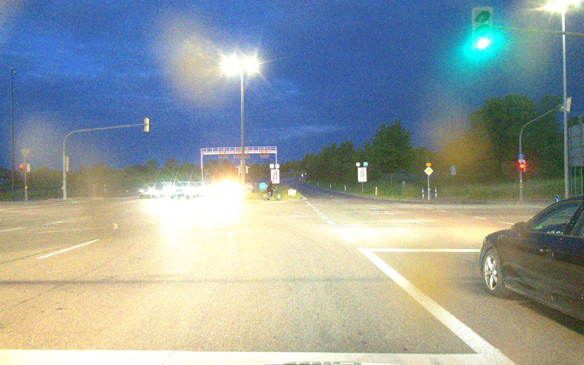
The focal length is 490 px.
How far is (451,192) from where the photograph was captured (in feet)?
157

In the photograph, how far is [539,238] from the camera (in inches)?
236

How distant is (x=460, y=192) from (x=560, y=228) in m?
44.3

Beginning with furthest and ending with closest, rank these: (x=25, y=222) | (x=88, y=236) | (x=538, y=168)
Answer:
(x=538, y=168)
(x=25, y=222)
(x=88, y=236)

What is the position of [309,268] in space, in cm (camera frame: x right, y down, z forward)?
(23, 156, 905)

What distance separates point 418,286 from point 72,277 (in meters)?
5.65

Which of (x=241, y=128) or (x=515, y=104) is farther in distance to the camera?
(x=515, y=104)

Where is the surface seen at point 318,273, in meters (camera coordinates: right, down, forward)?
(0.38, 1.57, 8.59)

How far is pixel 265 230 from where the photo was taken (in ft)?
55.4

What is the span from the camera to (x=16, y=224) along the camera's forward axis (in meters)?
19.2

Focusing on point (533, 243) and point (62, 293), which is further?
point (62, 293)

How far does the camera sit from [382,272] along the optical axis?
873 cm

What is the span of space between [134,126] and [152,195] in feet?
32.5

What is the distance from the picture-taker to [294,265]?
9.38 meters

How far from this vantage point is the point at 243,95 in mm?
42028

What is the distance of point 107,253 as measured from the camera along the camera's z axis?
1081cm

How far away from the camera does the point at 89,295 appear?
22.4 ft

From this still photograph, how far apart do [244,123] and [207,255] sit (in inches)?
1270

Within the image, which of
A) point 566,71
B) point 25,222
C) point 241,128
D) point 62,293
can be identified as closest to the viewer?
point 62,293

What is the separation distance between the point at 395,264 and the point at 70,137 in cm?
3742

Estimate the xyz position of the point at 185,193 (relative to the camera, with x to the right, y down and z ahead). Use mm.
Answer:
(-10921, 1276, 48309)

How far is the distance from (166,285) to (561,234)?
544cm

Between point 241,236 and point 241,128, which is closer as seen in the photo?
point 241,236
